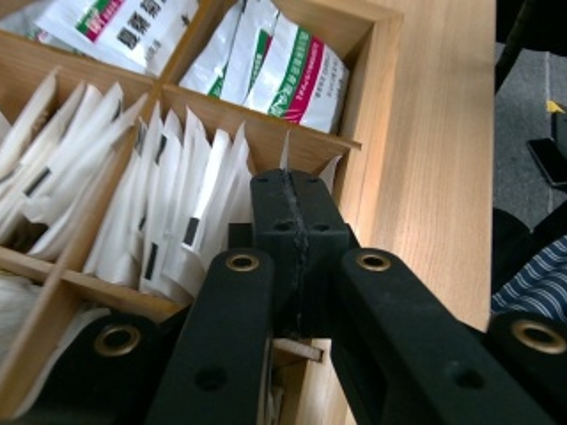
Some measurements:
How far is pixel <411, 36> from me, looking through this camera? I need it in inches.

Close to 11.4 inches.

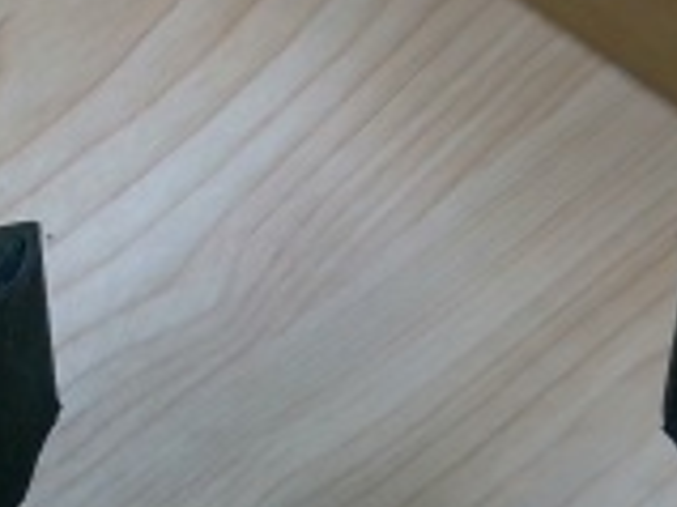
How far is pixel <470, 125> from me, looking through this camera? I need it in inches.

Close to 6.7 inches.

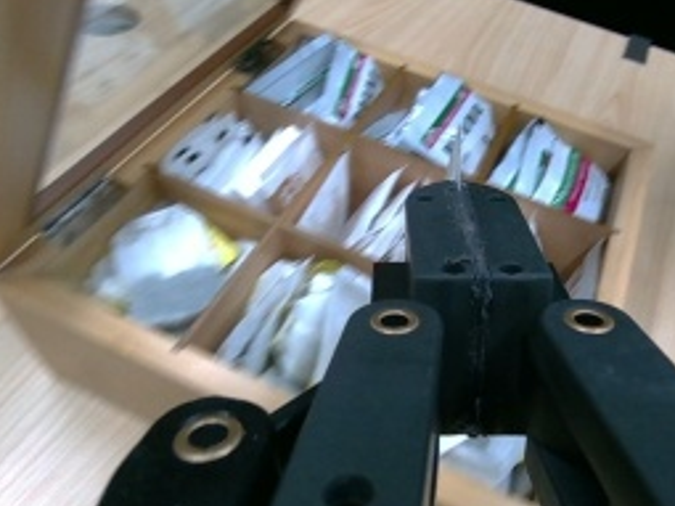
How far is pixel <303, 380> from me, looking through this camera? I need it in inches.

Close to 8.7 inches.

